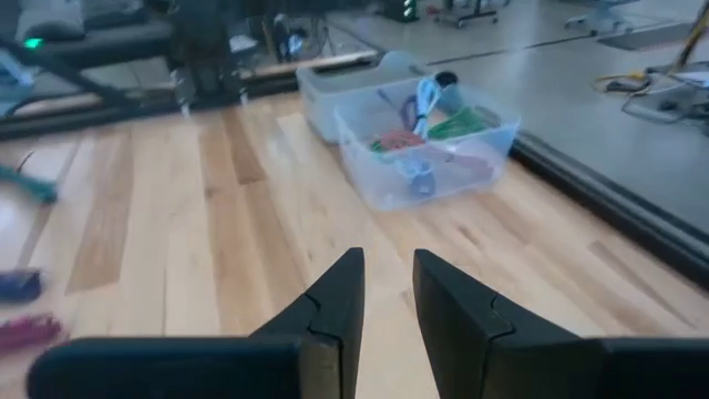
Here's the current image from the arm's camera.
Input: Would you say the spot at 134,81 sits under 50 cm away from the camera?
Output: no
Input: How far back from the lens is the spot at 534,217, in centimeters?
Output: 39.7 cm
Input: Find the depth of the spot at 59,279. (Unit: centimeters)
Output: 34.8 cm
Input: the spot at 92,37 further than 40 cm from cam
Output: yes
